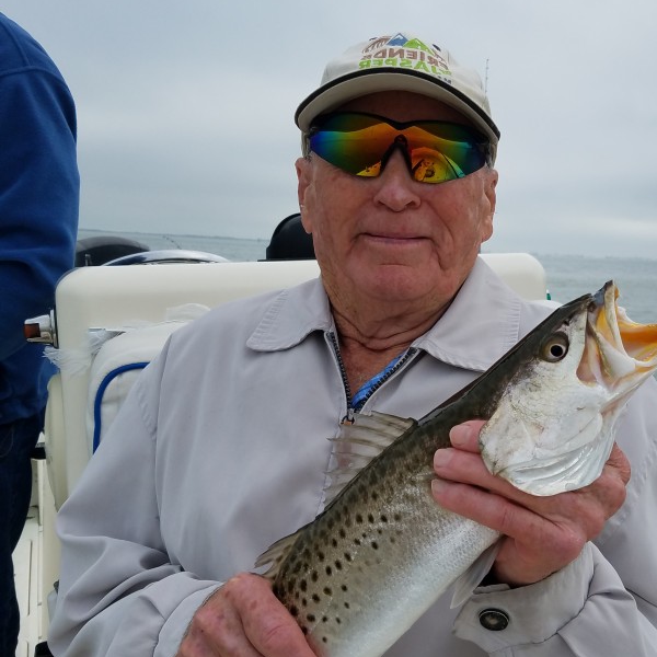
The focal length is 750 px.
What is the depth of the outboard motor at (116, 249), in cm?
126.7
